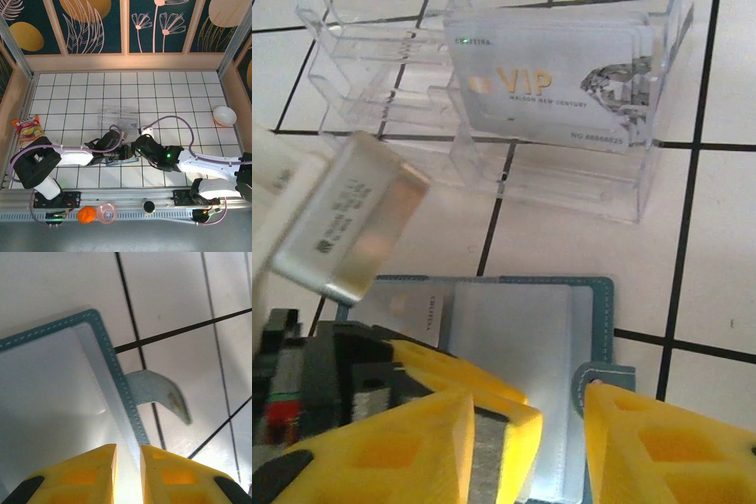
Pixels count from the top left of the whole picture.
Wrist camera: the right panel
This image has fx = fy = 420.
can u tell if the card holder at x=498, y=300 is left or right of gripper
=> Left.
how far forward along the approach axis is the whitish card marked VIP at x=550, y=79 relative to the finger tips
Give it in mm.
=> 128 millimeters.
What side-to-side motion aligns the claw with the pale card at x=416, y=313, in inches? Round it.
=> Left by 2 inches.
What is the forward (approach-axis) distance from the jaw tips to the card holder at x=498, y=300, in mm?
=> 109 millimeters.
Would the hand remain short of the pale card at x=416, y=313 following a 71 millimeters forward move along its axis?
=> Yes.
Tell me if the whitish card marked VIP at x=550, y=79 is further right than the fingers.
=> Yes.
